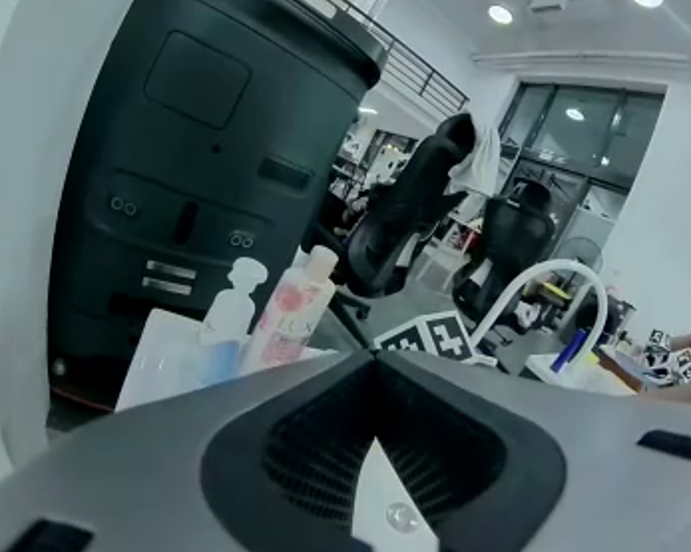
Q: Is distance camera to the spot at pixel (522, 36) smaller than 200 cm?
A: No.
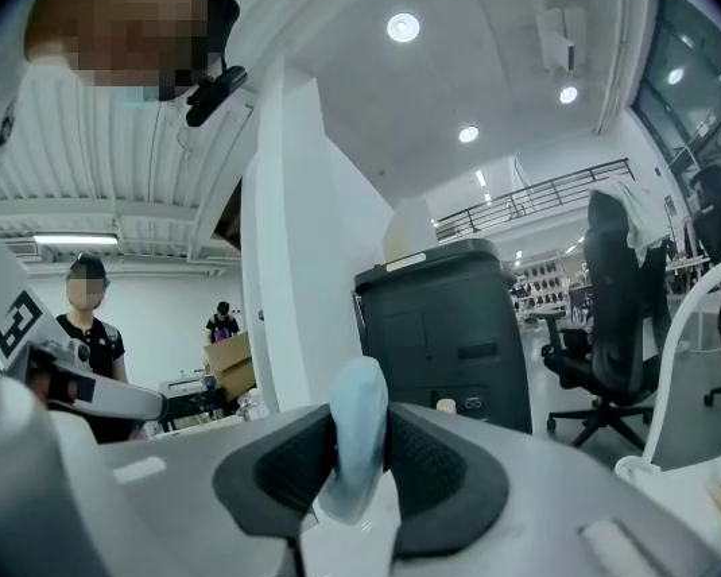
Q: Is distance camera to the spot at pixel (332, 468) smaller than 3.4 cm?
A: No.
